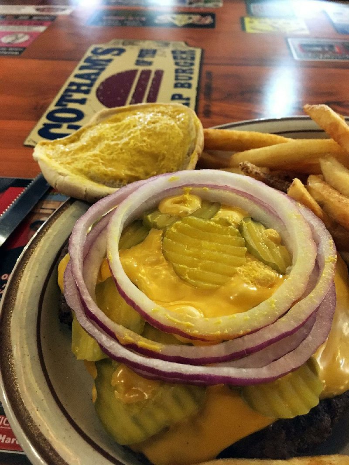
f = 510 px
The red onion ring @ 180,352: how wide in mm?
91
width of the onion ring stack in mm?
89
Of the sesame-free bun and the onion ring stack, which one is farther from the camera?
sesame-free bun
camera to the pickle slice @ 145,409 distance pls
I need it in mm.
163
